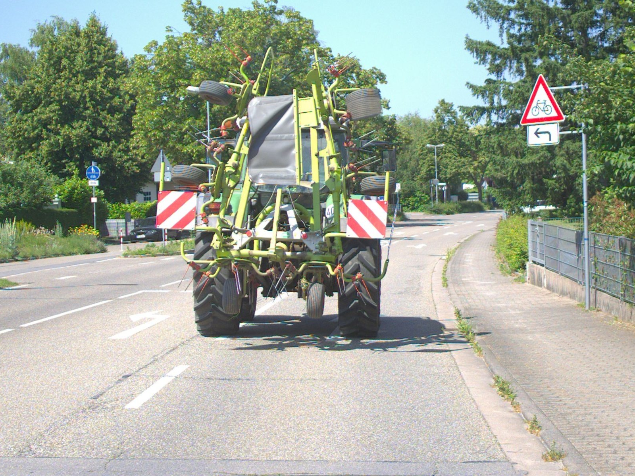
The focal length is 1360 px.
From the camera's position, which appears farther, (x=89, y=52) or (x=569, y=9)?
(x=89, y=52)

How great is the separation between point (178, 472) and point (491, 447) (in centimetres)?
216

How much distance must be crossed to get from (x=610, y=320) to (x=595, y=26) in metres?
36.0

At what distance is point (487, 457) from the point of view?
8.70 meters

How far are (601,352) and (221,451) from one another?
272 inches

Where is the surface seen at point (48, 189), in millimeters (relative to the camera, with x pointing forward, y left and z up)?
(67326, 13309, 2402)

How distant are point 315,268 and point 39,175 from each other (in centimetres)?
5263

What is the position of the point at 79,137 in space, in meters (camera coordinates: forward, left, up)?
(74.45, 13.04, 5.44)

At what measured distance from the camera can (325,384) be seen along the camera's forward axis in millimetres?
12464

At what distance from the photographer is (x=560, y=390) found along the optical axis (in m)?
11.9

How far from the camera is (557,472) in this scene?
325 inches

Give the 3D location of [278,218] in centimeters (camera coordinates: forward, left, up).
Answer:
(1544, 45, 22)

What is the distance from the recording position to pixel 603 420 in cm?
1001

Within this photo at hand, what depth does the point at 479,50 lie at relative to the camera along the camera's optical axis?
52.8 m

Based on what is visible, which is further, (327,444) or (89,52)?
(89,52)

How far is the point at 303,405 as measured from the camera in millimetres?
11051

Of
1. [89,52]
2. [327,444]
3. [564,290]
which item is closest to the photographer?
[327,444]

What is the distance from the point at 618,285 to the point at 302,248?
5.27 meters

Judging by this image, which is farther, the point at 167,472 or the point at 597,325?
the point at 597,325

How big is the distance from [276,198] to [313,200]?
1.51ft

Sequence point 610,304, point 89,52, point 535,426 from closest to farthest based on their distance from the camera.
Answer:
point 535,426 < point 610,304 < point 89,52

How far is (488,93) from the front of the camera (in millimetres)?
52780

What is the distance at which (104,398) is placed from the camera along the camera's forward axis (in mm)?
11655
